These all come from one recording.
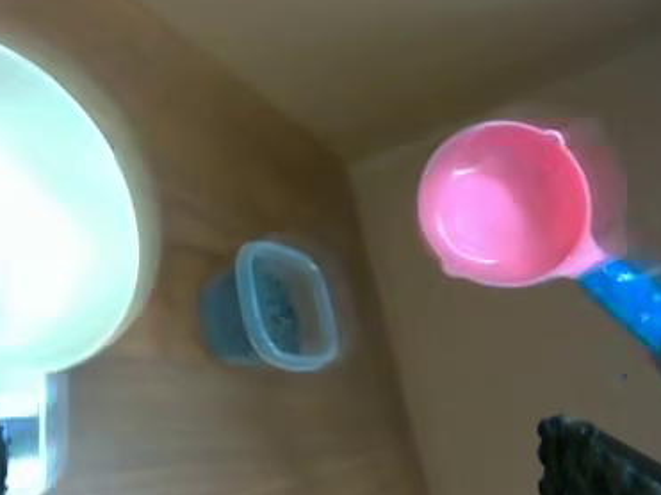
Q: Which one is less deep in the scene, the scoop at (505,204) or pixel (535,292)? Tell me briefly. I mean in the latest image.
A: The scoop at (505,204) sits closer.
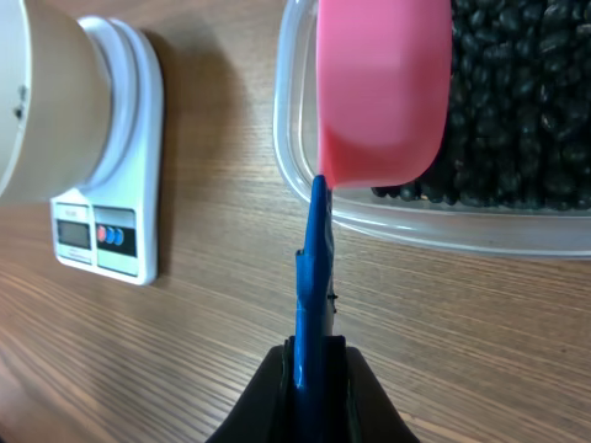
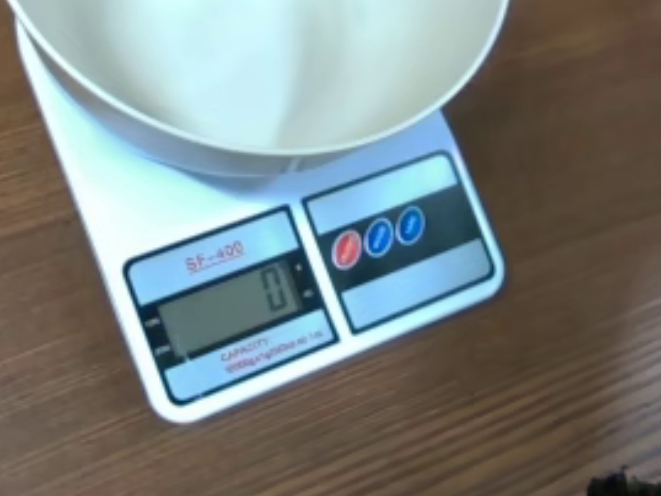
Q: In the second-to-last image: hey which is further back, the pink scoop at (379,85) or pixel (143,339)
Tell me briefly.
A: I think pixel (143,339).
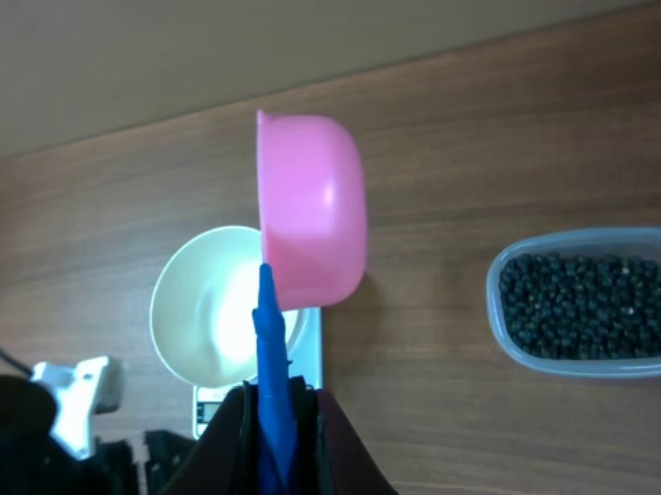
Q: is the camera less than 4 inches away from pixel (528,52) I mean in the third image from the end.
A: no
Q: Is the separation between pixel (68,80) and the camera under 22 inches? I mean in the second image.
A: yes
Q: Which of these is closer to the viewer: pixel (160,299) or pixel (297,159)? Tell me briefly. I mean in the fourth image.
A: Pixel (297,159) is closer.
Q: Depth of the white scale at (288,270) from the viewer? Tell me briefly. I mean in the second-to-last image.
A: Depth: 11.8 inches.
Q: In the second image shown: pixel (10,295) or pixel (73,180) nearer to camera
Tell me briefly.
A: It looks like pixel (73,180) is nearer.
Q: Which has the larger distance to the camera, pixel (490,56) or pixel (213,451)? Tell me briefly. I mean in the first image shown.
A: Pixel (490,56) is the more distant one.
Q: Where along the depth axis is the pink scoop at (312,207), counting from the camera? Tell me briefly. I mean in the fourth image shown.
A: About 5.4 inches from the camera.
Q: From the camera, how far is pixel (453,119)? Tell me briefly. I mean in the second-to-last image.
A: Maybe 14.3 inches.
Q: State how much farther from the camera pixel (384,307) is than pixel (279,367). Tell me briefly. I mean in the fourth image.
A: Looks like 16.4 inches.
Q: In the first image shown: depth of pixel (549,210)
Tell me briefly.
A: Close to 10.8 inches.
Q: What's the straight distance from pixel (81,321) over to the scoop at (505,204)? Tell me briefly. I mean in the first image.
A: About 8.8 inches.
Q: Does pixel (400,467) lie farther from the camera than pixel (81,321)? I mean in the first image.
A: yes
